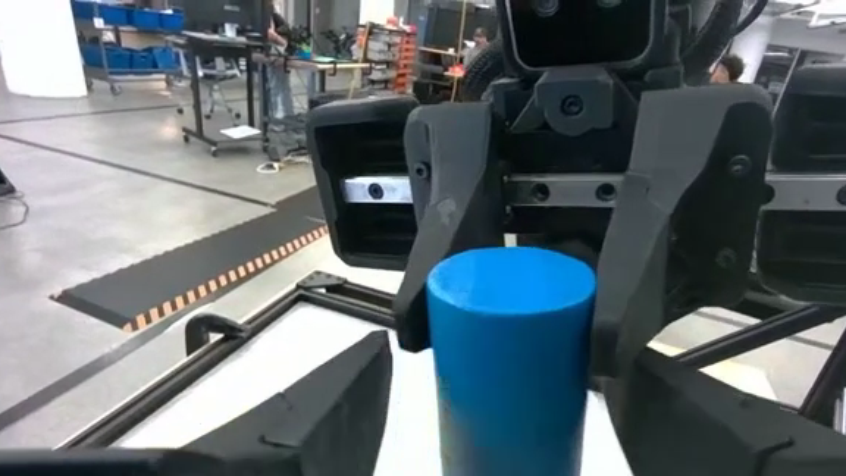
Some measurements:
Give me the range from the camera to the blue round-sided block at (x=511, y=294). Depth: 81 mm.
